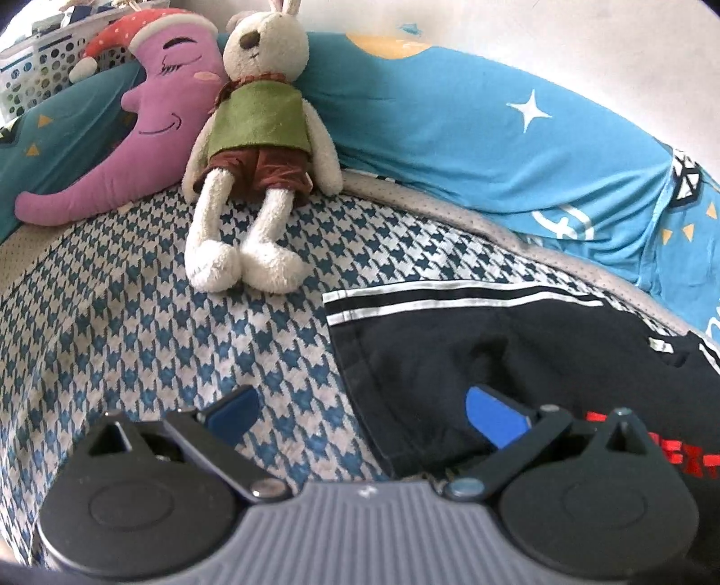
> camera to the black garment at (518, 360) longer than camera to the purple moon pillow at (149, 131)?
Nope.
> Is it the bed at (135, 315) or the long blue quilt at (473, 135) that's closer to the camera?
The bed.
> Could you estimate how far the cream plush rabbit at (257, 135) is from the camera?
26.9 centimetres.
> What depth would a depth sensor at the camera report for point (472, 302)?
25.6 centimetres.
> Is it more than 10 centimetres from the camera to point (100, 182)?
Yep.
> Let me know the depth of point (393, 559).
4.2 centimetres.
